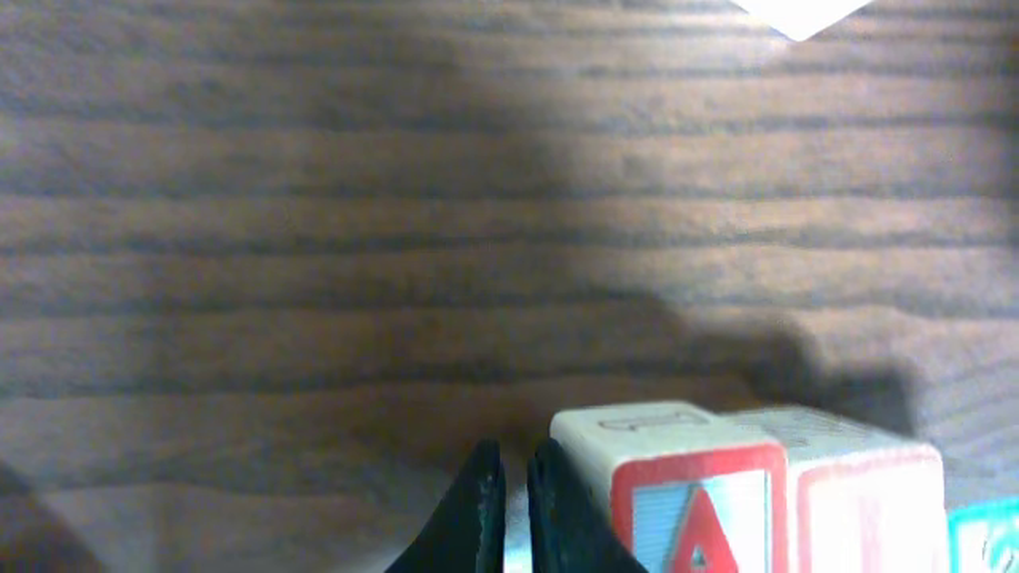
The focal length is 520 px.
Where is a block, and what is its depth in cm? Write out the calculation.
Position in the image: (680, 470)
Opposite edges: (586, 487), (785, 487)
Span in the image = 785 - 586 = 199 px
Actual span ~ 3.0 cm
Depth = focal length * actual span / span in the image = 520 * 3.0 / 199 = 7.8 cm
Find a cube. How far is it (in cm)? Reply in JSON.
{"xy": [981, 494], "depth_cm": 12.6}
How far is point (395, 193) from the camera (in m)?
0.095
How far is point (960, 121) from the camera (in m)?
0.124
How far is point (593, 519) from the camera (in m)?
0.068
